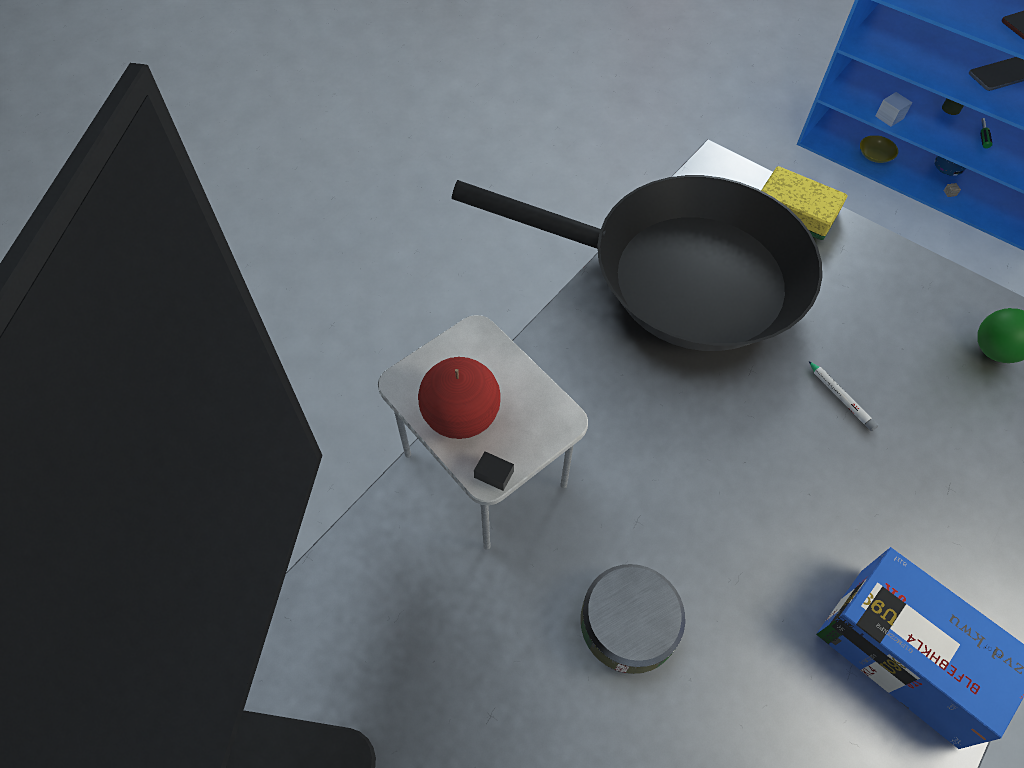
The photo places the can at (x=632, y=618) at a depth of 641 millimeters.
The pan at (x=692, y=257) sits 887 millimeters from the camera.
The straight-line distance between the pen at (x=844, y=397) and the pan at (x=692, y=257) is 229 millimeters.
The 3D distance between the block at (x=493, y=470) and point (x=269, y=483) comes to 164 millimeters.
